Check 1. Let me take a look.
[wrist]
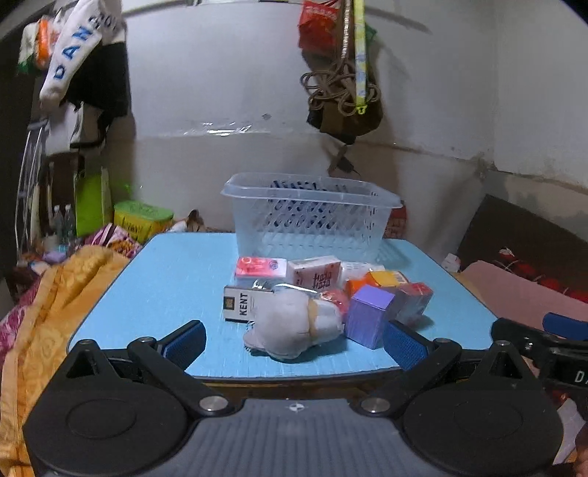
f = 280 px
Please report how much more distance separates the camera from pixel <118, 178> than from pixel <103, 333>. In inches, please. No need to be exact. around 33 inches
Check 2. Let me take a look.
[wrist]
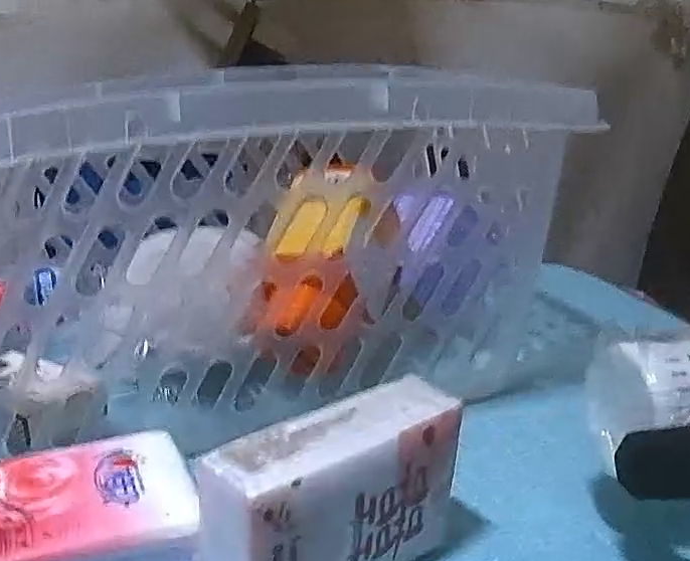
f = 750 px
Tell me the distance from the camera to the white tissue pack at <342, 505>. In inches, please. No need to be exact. around 7 inches
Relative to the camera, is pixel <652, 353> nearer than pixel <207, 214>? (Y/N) Y
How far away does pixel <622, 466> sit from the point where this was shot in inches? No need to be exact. around 7 inches
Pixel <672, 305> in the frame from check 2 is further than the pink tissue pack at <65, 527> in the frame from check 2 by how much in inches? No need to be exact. around 41 inches
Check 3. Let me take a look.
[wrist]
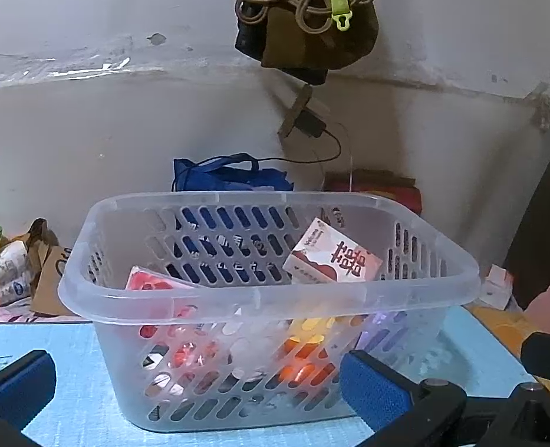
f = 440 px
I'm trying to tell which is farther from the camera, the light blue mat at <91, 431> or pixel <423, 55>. pixel <423, 55>
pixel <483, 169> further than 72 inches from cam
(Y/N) N
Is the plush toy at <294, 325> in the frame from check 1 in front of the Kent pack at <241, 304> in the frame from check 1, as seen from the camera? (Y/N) Y
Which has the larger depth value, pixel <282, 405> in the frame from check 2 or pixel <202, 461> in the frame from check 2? pixel <282, 405> in the frame from check 2
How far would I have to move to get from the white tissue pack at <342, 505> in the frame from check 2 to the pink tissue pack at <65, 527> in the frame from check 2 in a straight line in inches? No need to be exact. around 3 inches
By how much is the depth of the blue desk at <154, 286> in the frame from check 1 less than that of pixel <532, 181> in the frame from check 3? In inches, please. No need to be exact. 34 inches
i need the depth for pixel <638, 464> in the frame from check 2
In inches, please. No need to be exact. around 7 inches
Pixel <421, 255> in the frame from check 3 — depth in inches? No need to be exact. around 14 inches
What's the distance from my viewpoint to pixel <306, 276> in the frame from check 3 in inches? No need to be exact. around 13 inches
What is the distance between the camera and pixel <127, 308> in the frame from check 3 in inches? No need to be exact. around 9 inches
